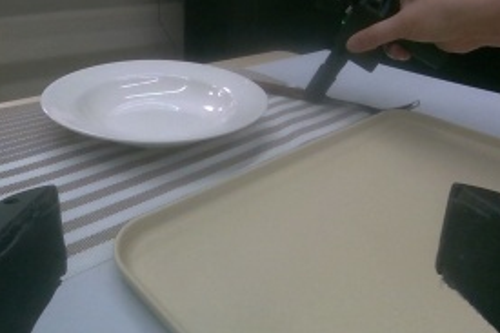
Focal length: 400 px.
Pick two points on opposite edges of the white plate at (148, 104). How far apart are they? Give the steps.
Real size: about 20.4 cm
Opposite edges: (42, 103), (266, 103)
Size in the image = 266 - 42 = 224 px
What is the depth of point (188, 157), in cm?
34.8
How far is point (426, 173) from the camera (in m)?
0.339
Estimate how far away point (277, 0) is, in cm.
134.1
